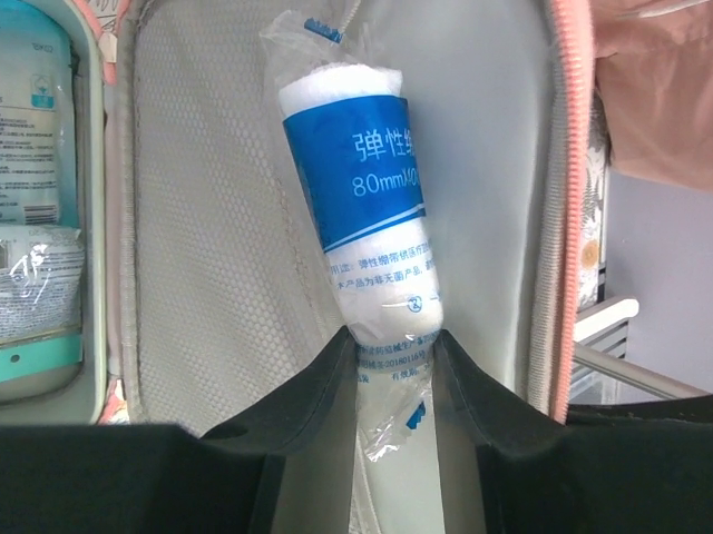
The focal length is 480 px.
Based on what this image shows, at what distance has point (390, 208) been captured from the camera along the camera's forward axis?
0.13 m

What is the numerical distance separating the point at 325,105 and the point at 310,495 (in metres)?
0.10

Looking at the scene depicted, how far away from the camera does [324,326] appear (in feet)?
0.60

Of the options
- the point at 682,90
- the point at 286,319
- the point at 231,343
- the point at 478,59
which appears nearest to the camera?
the point at 478,59

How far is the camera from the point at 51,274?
291 millimetres

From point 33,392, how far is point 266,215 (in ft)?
0.79

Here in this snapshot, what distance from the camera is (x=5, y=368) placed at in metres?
0.29

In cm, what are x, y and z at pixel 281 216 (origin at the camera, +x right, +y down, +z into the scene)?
(-2.9, -2.0, 19.0)

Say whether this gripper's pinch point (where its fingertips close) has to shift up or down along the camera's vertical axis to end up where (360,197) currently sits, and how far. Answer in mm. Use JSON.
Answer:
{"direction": "up", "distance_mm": 39}

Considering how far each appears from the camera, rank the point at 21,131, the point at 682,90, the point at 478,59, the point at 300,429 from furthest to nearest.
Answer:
the point at 682,90 → the point at 21,131 → the point at 478,59 → the point at 300,429

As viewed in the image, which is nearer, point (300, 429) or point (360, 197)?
point (300, 429)

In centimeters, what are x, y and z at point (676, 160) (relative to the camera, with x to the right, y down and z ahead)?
(33.7, -11.2, 47.1)

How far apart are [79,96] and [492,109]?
268 millimetres

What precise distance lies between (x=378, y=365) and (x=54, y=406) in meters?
0.29

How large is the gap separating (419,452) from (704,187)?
48.8cm

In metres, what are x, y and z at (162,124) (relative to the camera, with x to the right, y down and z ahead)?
(-0.088, -0.065, 0.227)

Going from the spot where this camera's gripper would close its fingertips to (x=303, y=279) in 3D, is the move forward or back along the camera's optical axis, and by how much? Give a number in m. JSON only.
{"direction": "forward", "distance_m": 0.039}

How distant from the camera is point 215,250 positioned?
0.22 m

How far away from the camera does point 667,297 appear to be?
25.58 inches

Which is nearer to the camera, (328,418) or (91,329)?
(328,418)

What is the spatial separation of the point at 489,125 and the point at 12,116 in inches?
10.25

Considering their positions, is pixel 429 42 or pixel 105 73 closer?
pixel 429 42

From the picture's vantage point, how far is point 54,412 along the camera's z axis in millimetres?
324

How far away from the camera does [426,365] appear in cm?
13.6

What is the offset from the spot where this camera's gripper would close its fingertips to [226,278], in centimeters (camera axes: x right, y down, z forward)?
(-6.9, -1.5, 6.8)

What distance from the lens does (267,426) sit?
0.239 ft

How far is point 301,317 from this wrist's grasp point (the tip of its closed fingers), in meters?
0.06
